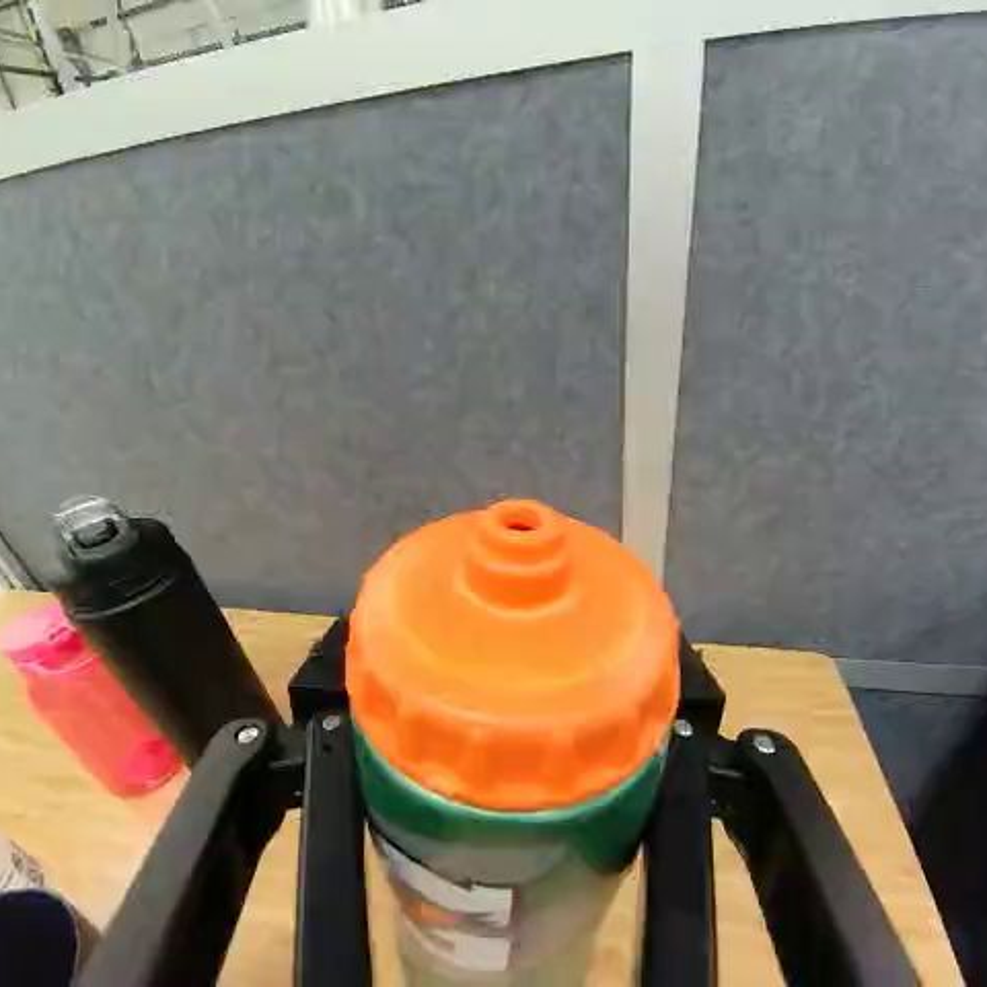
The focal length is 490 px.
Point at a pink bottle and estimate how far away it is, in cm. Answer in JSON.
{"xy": [93, 698], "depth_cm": 35.3}
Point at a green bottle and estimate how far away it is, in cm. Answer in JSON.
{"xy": [513, 679], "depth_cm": 8.2}
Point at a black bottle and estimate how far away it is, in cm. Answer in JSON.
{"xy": [157, 628], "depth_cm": 30.8}
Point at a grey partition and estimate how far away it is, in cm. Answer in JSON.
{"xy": [303, 311], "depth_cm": 41.5}
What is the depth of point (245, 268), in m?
0.404
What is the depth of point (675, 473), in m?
0.426
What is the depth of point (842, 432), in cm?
38.0
